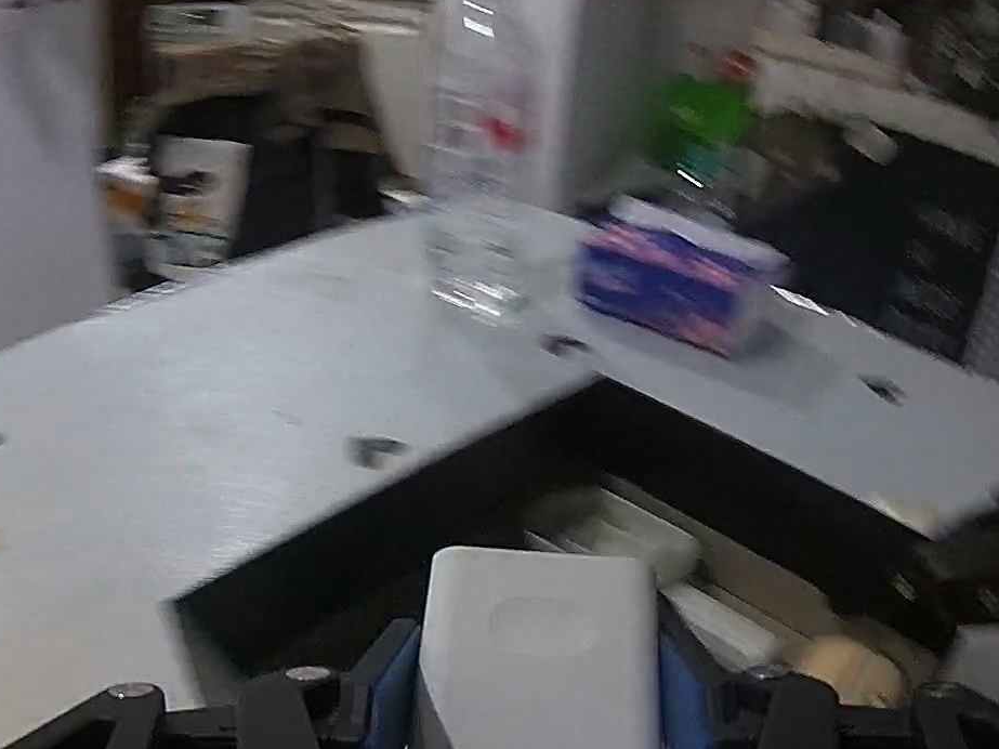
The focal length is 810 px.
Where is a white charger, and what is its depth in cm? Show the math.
Location: (537, 698)
Opposite edges: (416, 688), (658, 703)
Size in the image = sqrt((658 - 416)^2 + (703 - 688)^2) = 242 px
Physical size: about 4.0 cm
Depth = focal length * physical size / size in the image = 810 * 4.0 / 242 = 13.4 cm
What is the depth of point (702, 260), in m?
0.490
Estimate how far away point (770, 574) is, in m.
0.302
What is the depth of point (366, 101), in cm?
129.1
